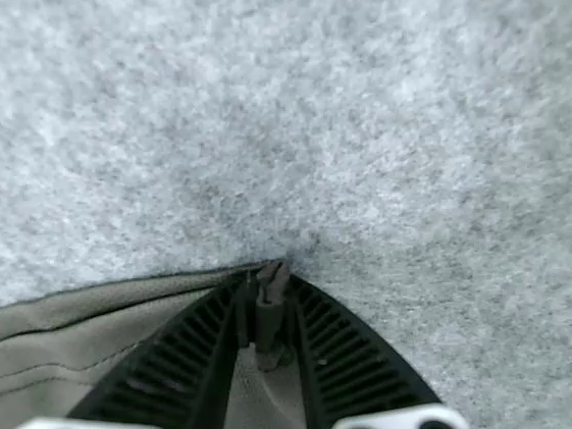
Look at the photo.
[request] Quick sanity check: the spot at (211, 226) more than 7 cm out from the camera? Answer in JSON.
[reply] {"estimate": true}
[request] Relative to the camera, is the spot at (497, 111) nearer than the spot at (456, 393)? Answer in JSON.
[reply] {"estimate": true}
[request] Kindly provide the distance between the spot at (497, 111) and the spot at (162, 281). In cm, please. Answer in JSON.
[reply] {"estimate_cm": 8.6}
